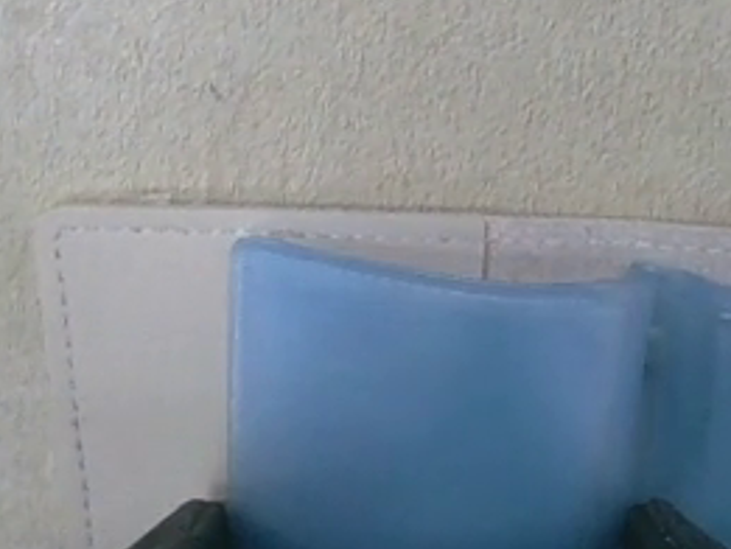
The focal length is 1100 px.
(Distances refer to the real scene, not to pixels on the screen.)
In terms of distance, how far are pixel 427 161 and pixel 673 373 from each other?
0.138 feet

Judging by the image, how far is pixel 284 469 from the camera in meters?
0.145

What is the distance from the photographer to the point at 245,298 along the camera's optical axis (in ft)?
0.476

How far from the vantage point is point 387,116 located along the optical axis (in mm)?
140

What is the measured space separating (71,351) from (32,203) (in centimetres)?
2.0

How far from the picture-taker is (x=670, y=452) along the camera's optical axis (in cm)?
14.3

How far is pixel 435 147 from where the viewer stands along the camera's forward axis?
5.52 inches

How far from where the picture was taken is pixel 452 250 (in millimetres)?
142

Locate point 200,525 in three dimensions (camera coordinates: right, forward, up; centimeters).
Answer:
(-2.0, 13.3, -3.1)

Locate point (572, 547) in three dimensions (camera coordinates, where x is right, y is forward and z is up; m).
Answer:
(0.027, 0.140, -0.036)

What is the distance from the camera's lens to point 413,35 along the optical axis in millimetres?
138

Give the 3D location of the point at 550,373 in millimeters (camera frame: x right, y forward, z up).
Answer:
(23, 137, -13)

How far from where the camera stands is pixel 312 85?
140mm

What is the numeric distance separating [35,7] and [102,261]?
0.032 m

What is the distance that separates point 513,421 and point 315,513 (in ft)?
0.096

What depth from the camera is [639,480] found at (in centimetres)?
14.4

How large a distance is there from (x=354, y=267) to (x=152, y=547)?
0.043 meters

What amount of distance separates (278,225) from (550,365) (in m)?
0.039
